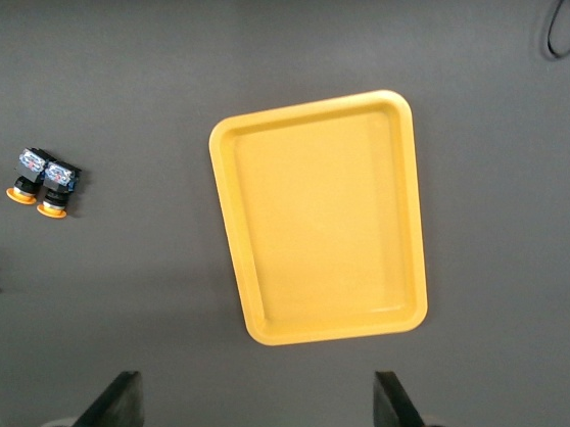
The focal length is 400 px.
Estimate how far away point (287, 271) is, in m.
0.594
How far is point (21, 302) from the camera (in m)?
0.657
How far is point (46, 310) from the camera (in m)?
0.656
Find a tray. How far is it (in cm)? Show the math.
Pixel: (316, 178)
Endpoints: (305, 103), (344, 337)
Apparent size = sqrt((344 - 305)^2 + (337 - 103)^2) = 237 px
Physical size ≈ 33.6 cm
Distance from the camera = focal length * physical size / apparent size = 400 * 33.6 / 237 = 56.7 cm
